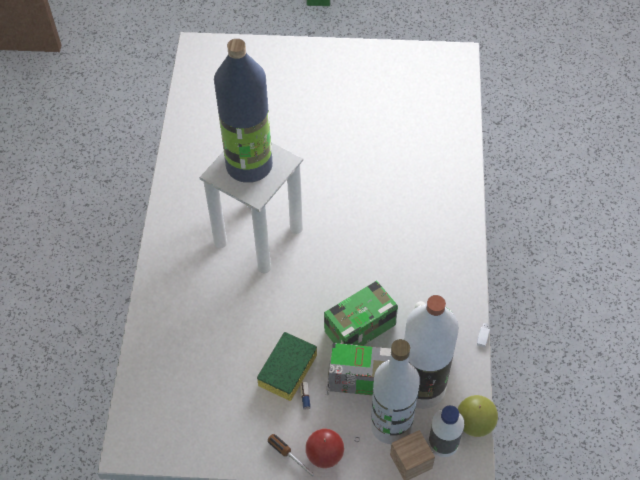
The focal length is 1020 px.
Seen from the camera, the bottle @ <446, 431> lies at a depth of 1.74m.
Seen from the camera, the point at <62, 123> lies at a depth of 3.24m.
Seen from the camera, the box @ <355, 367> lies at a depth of 1.83m.
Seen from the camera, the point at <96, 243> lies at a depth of 2.98m.
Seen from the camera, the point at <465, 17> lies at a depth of 3.48m.
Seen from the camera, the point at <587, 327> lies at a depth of 2.81m.
